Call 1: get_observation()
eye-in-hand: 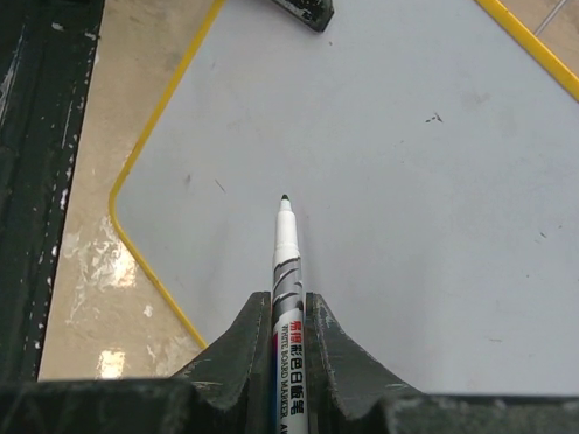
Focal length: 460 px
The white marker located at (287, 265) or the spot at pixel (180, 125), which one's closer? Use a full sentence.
Comparing how far the spot at pixel (180, 125) and the white marker located at (287, 265) are from the camera, the nearer is the white marker located at (287, 265).

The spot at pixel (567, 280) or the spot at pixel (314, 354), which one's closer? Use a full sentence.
Between the spot at pixel (314, 354) and the spot at pixel (567, 280), the one more in the foreground is the spot at pixel (314, 354).

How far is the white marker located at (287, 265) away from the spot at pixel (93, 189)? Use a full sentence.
The white marker located at (287, 265) and the spot at pixel (93, 189) are 279mm apart.

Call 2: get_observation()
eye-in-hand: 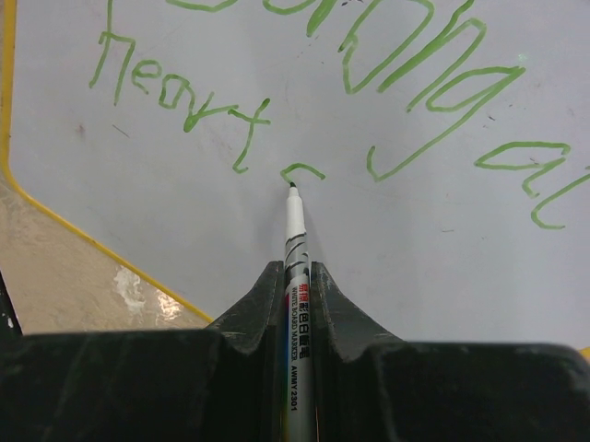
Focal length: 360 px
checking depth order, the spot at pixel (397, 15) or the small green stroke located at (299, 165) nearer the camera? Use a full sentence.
Between the spot at pixel (397, 15) and the small green stroke located at (299, 165), the one closer to the camera is the spot at pixel (397, 15).

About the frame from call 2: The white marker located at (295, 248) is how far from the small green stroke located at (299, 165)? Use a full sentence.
The actual distance between the small green stroke located at (299, 165) and the white marker located at (295, 248) is close to 43mm.

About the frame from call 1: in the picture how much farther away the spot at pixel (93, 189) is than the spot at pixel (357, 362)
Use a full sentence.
The front-to-back separation from the spot at pixel (357, 362) back to the spot at pixel (93, 189) is 288mm.

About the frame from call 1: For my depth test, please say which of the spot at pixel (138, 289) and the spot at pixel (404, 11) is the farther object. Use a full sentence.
Of the spot at pixel (138, 289) and the spot at pixel (404, 11), the one farther from the camera is the spot at pixel (138, 289).

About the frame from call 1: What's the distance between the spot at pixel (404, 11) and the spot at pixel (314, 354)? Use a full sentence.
Going straight from the spot at pixel (404, 11) to the spot at pixel (314, 354) covers 171mm.

